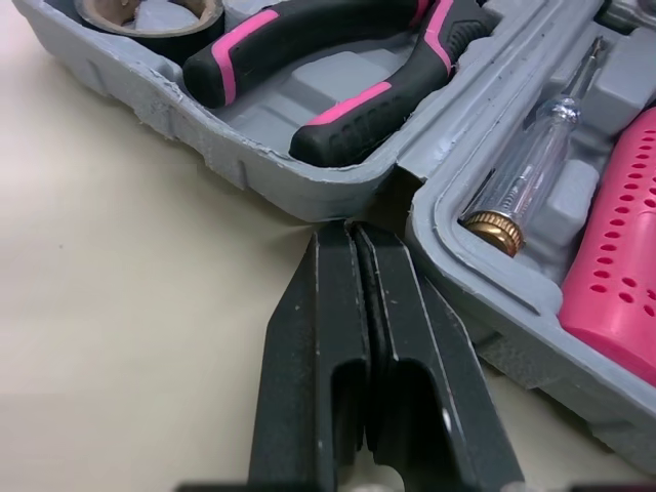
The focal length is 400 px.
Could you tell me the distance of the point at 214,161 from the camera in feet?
0.307

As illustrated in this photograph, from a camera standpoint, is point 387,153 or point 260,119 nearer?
point 387,153

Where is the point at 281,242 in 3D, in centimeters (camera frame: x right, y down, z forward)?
(-1.2, -0.1, 10.1)

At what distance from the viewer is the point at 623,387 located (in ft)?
0.212

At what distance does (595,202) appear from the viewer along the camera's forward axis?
108mm

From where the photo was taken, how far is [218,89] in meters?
0.096

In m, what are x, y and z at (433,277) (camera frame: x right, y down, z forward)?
(0.019, 0.006, 0.075)

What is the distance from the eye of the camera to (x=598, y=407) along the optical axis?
71 mm

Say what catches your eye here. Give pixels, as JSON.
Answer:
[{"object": "clear-handled tester", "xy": [532, 154]}]

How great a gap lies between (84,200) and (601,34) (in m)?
0.172

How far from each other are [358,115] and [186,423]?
0.241 feet

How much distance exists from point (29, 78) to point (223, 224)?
0.249 feet

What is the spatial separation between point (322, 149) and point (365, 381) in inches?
1.89

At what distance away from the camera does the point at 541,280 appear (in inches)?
3.01

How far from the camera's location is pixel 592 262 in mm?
86

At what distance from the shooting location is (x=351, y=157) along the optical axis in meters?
0.089

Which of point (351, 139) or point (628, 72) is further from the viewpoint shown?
point (628, 72)

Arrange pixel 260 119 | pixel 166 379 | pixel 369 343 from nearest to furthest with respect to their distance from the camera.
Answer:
pixel 369 343 → pixel 166 379 → pixel 260 119
